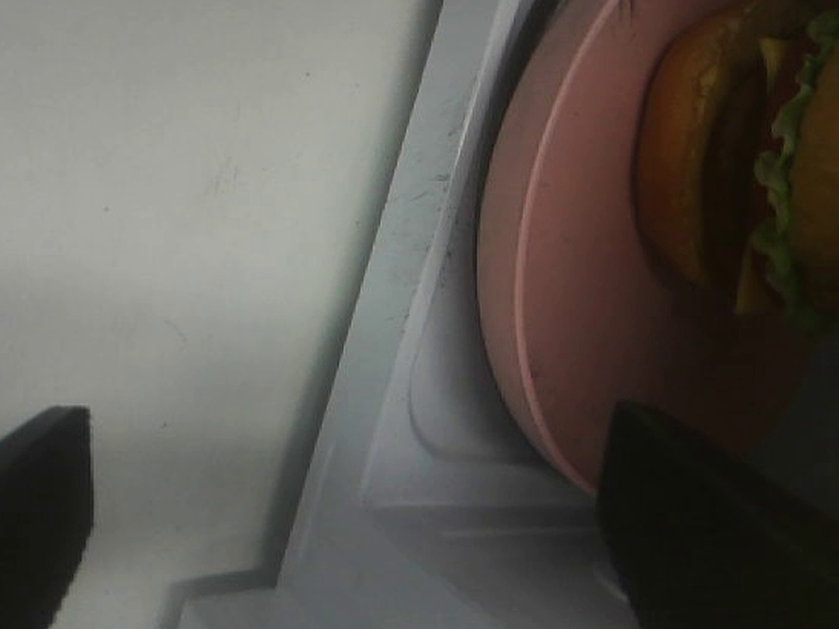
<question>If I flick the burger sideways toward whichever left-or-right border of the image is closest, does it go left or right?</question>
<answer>right</answer>
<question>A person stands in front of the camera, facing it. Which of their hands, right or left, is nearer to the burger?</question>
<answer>left</answer>
